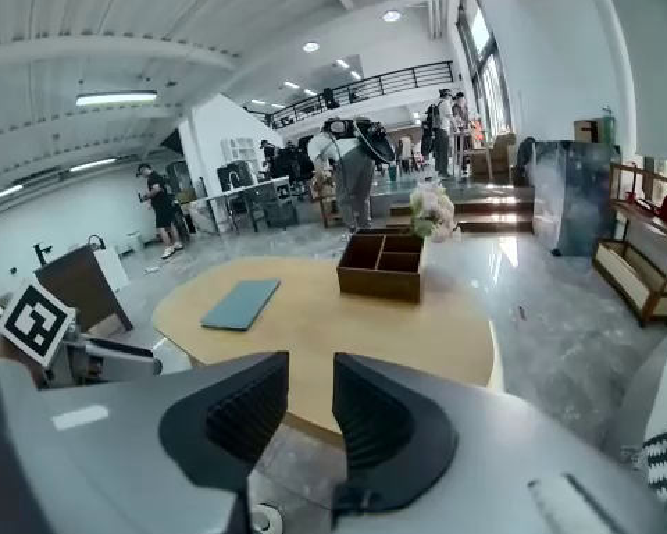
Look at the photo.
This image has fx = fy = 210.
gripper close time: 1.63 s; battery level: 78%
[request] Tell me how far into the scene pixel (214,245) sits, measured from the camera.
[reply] That's 310.7 cm.
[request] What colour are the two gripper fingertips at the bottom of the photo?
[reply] The gripper fingertips are black.
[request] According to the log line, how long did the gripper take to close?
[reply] 1.63 s
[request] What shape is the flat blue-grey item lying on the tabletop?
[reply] The flat blue-grey item is rectangular.
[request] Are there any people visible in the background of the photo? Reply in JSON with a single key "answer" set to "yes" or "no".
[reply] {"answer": "yes"}
